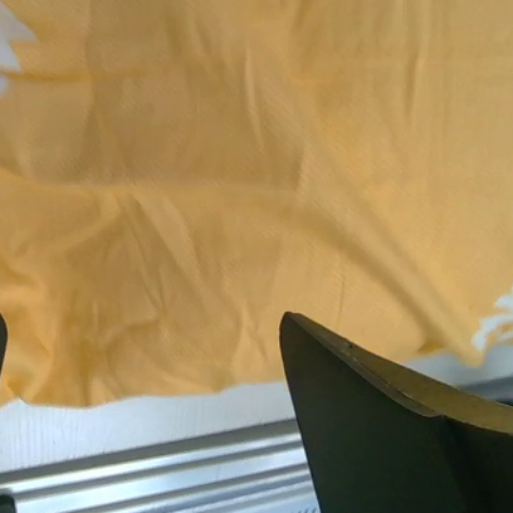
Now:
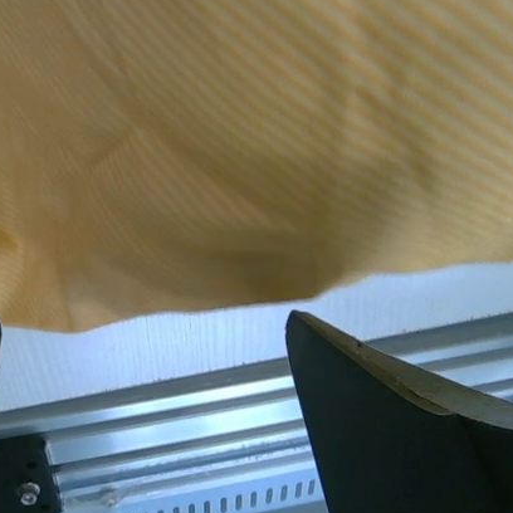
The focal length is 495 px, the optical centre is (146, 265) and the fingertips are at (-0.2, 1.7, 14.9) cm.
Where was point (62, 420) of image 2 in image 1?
[31, 483]
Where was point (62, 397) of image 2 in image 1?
[37, 463]
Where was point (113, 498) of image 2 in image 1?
out of view
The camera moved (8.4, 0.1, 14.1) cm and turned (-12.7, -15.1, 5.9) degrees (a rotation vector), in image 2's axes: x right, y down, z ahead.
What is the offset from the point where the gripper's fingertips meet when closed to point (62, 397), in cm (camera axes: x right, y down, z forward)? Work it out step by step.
In image 1: (37, 463)
Lens distortion: small
Corrected for the turn = (37, 463) rotated by (12.7, 15.1, -5.9) degrees = (186, 344)
Disparity in x = 186 - 62 = 124 px
Pixels from centre = 186 - 146 = 40 px
Depth = (focal length * move right - pixels from centre * move ahead) / disparity = (495 * 8.4 - 40 * 14.1) / 124 = (4158 - 564) / 124 = 3594 / 124 = 29.0 cm
Right of the camera = (x - centre x) * depth / focal length = (62 - 146) * 29.0 / 495 = -4.9 cm
Down from the camera = (y - centre y) * depth / focal length = (397 - 265) * 29.0 / 495 = 7.7 cm
Offset = (right, down, depth) - fingertips = (-4.9, 7.7, 29.0) - (-0.2, 1.7, 14.9) = (-4.7, 6.0, 14.1) cm
Would the fingertips close on that exact spot? no
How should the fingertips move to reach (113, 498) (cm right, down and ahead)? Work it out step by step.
In image 1: out of view, so can't triangulate
Depth: about 32.8 cm
Right of the camera = (x - centre x) * depth / focal length = (113 - 146) * 32.8 / 495 = -2.2 cm
Down from the camera = (y - centre y) * depth / focal length = (498 - 265) * 32.8 / 495 = 15.4 cm
Offset = (right, down, depth) - fingertips = (-2.2, 15.4, 32.8) - (-0.2, 1.7, 14.9) = (-2.0, 13.7, 17.9) cm
Would the fingertips close on that exact spot? no
